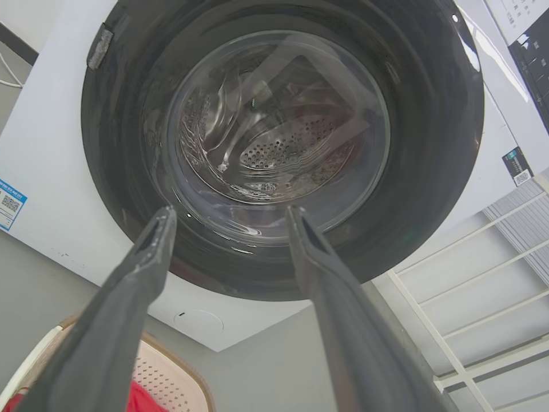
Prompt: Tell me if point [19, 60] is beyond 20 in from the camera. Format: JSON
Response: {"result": true}

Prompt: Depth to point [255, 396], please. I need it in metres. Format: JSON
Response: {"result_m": 0.746}

